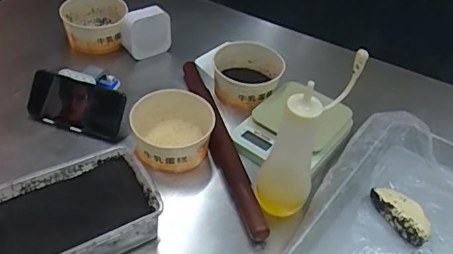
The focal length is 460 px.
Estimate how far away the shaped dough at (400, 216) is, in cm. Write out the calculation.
Opposite edges: (373, 187), (425, 242)
True size ≈ 11.2 cm
Apparent size = √((425 − 373)² + (242 − 187)²) = 76 px
Depth = focal length × true size ÷ apparent size = 460 × 11.2 ÷ 76 = 67.8 cm
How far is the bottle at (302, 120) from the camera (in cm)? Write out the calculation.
Opposite edges: (359, 49), (286, 217)
True size ≈ 24.5 cm
Apparent size = √((359 − 286)² + (217 − 49)²) = 183 px
Depth = focal length × true size ÷ apparent size = 460 × 24.5 ÷ 183 = 61.6 cm
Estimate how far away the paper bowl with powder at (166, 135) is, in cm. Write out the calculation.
Opposite edges: (129, 123), (215, 123)
True size ≈ 13.7 cm
Apparent size = 215 − 129 = 86 px
Depth = focal length × true size ÷ apparent size = 460 × 13.7 ÷ 86 = 73.3 cm
